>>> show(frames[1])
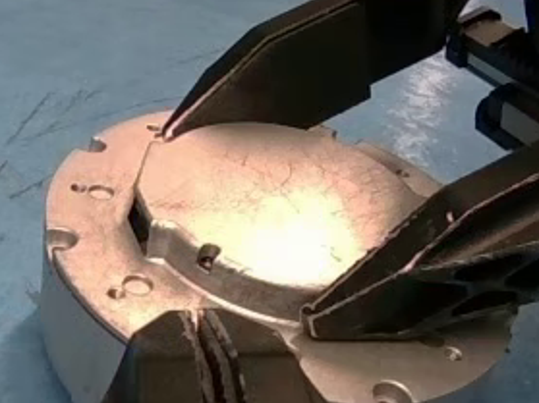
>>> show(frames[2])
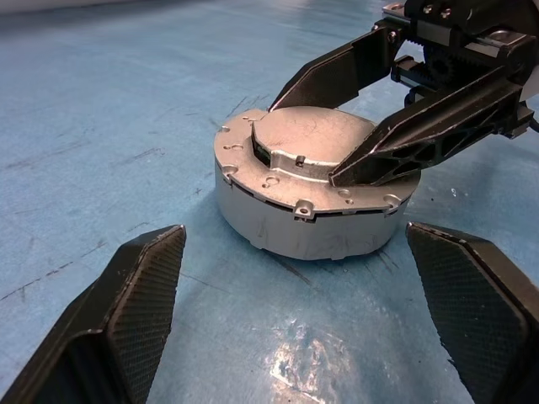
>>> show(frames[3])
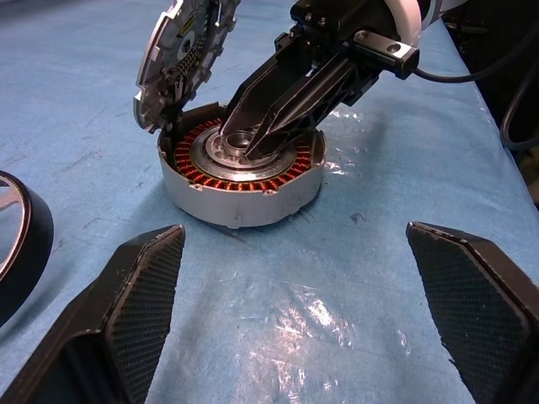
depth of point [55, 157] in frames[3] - 21.8 cm
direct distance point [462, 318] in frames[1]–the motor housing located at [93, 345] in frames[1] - 6.3 cm
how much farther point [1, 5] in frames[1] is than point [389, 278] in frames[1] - 20.9 cm
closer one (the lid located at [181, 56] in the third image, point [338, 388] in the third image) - Point [338, 388] in the third image
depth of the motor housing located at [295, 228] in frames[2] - 12.5 cm
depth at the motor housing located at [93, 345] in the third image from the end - 12.5 cm
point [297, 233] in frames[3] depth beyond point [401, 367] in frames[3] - 4.9 cm
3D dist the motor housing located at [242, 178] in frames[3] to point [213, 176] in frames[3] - 1.6 cm
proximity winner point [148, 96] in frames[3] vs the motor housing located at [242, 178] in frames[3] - Point [148, 96] in frames[3]
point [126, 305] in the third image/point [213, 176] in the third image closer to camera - Point [126, 305] in the third image
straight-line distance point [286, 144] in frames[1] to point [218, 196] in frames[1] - 2.6 cm
